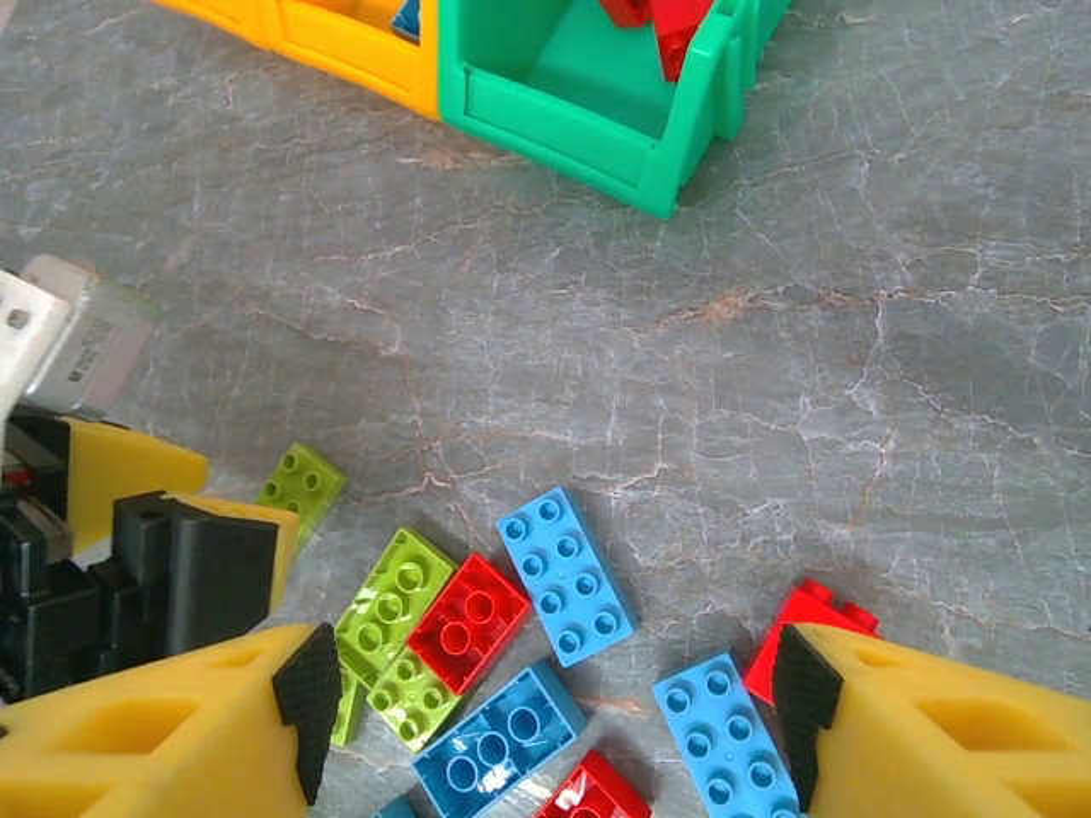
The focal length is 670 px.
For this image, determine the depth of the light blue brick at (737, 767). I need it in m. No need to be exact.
approx. 0.23 m
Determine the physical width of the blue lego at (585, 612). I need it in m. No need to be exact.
approx. 0.03 m
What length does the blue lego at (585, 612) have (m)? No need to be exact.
approx. 0.06 m
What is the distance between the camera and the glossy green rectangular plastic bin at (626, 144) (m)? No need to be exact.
approx. 0.26 m
